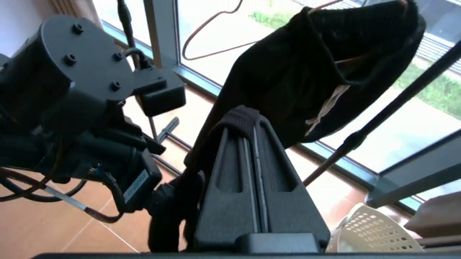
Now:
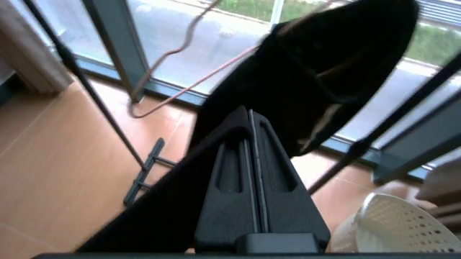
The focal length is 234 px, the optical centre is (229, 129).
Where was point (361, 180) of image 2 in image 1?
[356, 199]
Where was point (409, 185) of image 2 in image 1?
[401, 214]
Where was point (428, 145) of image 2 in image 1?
[424, 174]
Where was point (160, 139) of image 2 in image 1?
[176, 118]
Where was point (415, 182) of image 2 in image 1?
[406, 212]
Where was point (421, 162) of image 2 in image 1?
[414, 191]
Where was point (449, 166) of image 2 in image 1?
[441, 200]
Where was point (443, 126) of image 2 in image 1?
[441, 158]
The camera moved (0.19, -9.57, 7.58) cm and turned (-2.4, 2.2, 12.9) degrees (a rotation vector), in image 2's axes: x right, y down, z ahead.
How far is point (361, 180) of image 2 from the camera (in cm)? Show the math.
Match in image 1: (356, 199)
Lens distortion: small
With the camera's turn undone = (356, 199) rotated by (2.4, -2.2, -12.9) degrees = (354, 159)
Disparity in y = 159 - 180 = -21 px
Pixels from centre = 159 - 129 = 30 px
Depth = (focal length * move down - pixels from centre * move ahead) / disparity = (234 * (-9.57) - 30 * 7.58) / (-21) = (-2239.38 - 227.4) / (-21) = -2466.78 / (-21) = 117.5 cm
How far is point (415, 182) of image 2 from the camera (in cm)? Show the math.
Match in image 1: (406, 212)
Lens distortion: small
With the camera's turn undone = (406, 212) rotated by (2.4, -2.2, -12.9) degrees = (403, 160)
Disparity in y = 160 - 182 = -22 px
Pixels from centre = 160 - 129 = 31 px
Depth = (focal length * move down - pixels from centre * move ahead) / disparity = (234 * (-9.57) - 31 * 7.58) / (-22) = (-2239.38 - 234.98) / (-22) = -2474.36 / (-22) = 112.5 cm
